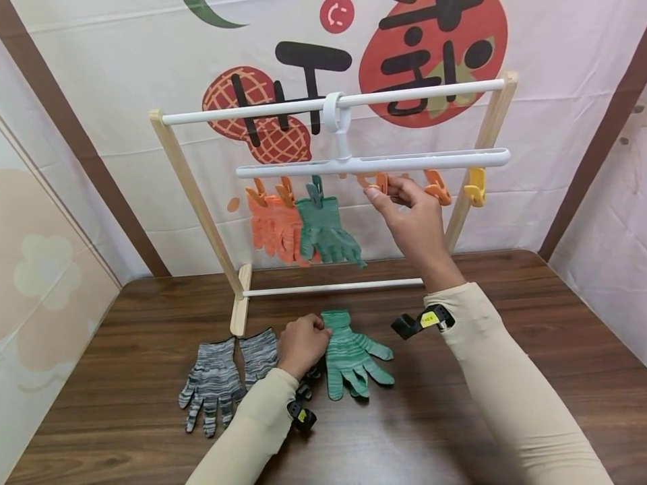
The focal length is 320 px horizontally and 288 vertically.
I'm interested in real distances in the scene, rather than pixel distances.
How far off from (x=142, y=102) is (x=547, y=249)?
956 millimetres

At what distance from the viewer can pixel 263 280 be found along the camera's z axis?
2.495 feet

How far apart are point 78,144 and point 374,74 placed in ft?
1.73

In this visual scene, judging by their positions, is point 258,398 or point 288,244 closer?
point 258,398

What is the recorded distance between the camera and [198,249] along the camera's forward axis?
73.7cm

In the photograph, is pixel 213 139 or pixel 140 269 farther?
pixel 140 269

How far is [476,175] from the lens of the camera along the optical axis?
1.318 ft

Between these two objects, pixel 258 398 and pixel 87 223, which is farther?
pixel 87 223

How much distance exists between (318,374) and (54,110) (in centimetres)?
65.8

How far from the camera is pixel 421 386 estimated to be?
1.799 ft

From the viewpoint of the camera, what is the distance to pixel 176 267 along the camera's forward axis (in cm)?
77.4

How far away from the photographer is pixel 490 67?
55.5cm

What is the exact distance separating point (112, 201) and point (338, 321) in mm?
527

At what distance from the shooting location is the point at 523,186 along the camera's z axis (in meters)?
0.71

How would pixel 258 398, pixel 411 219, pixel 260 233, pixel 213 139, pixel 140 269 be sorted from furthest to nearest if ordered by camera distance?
pixel 140 269 → pixel 260 233 → pixel 213 139 → pixel 258 398 → pixel 411 219

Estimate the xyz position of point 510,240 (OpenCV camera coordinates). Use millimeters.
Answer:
(447, -5, 815)

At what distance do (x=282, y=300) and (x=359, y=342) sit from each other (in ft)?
0.65

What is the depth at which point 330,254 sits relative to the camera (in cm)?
59.6

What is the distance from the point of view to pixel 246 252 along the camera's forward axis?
77.7 cm

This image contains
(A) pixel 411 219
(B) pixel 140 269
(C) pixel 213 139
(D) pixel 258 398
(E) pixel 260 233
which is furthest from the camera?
(B) pixel 140 269

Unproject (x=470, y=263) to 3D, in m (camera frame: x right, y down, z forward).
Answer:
(0.346, 0.056, 0.796)

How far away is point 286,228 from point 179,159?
8.42 inches

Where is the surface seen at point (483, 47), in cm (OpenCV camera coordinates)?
(25.3, -34.5, 53.6)
